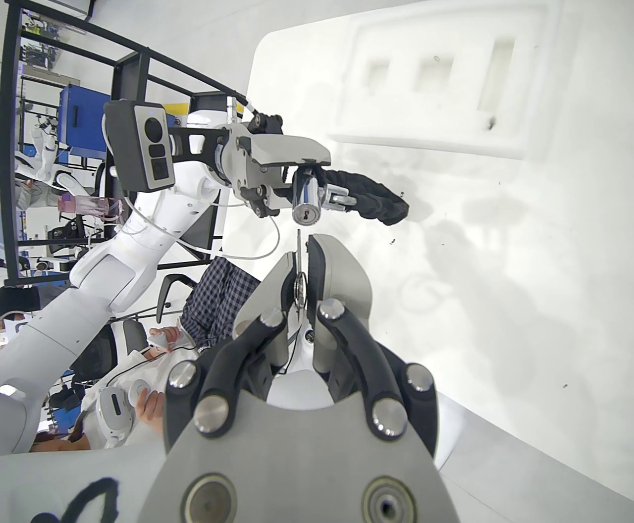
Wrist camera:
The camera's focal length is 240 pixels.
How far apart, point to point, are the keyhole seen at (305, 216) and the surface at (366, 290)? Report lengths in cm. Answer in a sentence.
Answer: The keyhole seen at (305, 216) and the surface at (366, 290) sit about 6.9cm from each other.
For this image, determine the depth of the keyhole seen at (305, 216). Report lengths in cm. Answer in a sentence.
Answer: In camera coordinates, the keyhole seen at (305, 216) has a depth of 15.0cm.
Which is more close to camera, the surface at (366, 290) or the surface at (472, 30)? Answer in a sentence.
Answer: Depth-wise, of the surface at (366, 290) and the surface at (472, 30), the nearer is the surface at (366, 290).
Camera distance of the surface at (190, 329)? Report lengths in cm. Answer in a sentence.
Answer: Seen from the camera, the surface at (190, 329) lies at a depth of 86.4cm.
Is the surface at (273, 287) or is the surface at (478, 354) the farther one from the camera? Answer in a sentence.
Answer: Looking at the surface at (273, 287) and the surface at (478, 354), the one further back is the surface at (478, 354).
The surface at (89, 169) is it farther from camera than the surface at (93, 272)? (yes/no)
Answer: Yes.
